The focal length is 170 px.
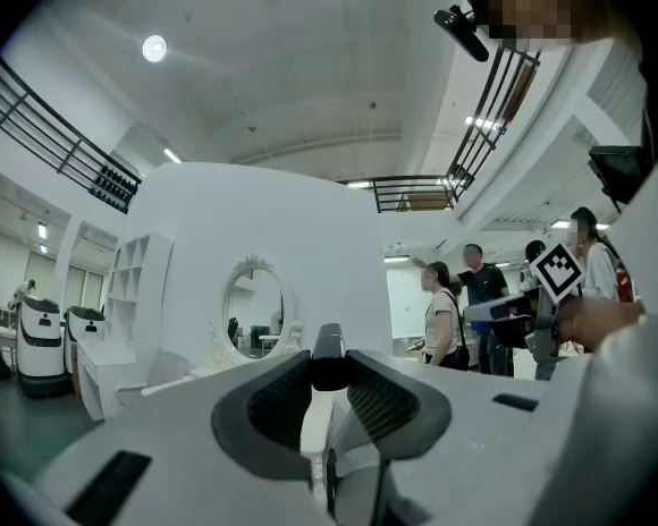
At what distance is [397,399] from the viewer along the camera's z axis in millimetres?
59

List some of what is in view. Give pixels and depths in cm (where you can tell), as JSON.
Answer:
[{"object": "oval mirror", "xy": [256, 305]}, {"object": "stick", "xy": [328, 357], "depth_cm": 9.8}]

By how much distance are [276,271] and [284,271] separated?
73mm

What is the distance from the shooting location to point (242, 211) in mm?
1299

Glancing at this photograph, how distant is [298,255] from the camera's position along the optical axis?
43.29 inches

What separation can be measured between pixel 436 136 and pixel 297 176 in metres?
4.82

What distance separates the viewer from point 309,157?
474.2 cm

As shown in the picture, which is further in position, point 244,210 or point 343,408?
point 244,210

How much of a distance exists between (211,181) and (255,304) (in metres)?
1.47

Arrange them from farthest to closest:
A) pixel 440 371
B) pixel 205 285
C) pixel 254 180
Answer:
pixel 254 180 > pixel 205 285 > pixel 440 371

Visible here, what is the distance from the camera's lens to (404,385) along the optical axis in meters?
0.06

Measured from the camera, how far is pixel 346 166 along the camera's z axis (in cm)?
506.9

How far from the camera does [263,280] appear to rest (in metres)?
1.06

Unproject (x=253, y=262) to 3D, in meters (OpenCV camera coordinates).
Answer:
(-0.477, -0.006, 1.027)

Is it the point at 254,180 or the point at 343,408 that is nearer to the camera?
the point at 343,408

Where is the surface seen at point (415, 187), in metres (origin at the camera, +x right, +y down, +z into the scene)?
(1.801, -1.579, 3.205)

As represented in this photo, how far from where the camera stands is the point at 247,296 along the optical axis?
105.6cm

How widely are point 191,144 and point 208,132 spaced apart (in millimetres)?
658
